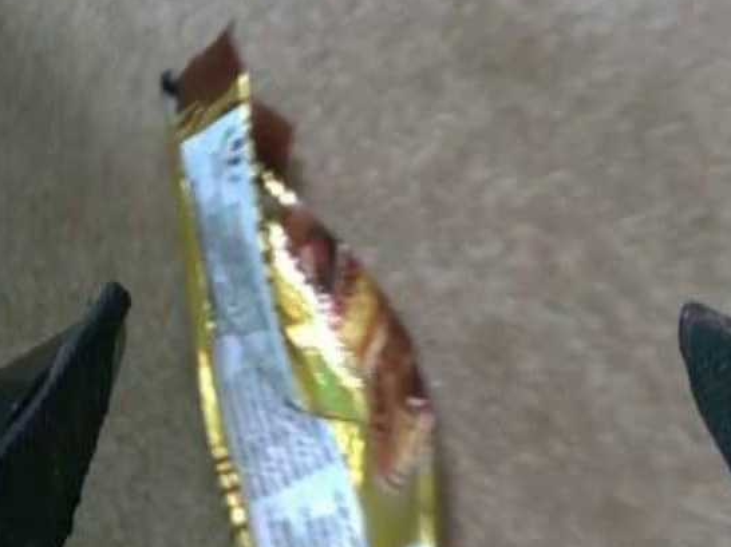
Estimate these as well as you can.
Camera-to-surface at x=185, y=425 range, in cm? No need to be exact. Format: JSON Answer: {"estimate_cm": 19}
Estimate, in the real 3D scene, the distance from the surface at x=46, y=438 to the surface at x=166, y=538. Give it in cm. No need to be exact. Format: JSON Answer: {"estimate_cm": 10}
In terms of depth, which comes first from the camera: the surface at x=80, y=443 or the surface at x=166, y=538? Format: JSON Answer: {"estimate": "surface at x=80, y=443"}
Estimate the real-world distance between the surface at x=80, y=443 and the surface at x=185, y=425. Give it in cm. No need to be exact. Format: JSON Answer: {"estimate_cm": 9}
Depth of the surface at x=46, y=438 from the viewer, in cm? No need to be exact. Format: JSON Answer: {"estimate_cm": 9}
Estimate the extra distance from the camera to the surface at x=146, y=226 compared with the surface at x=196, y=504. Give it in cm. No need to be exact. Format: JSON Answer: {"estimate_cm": 3}
